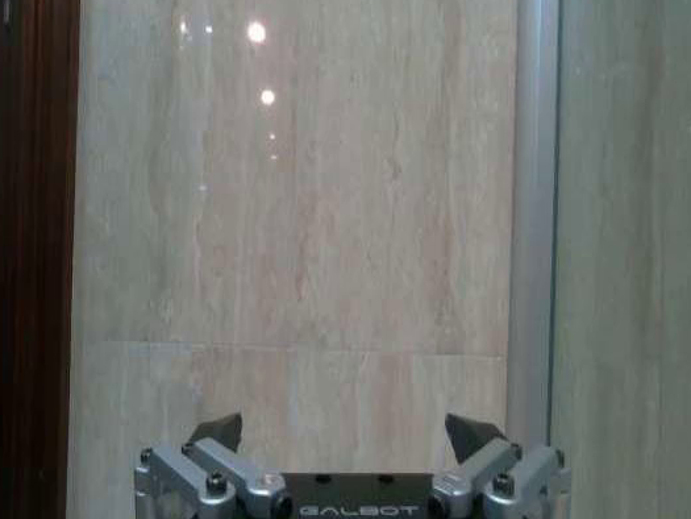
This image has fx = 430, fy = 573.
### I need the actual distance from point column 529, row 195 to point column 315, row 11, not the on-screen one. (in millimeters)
298 millimeters

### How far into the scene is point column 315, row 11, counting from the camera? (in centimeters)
51.1 centimeters

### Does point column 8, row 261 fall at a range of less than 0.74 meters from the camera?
Yep

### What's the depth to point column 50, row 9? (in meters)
0.449 meters

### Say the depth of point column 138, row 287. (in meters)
0.472 meters

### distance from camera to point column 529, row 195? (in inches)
19.9 inches

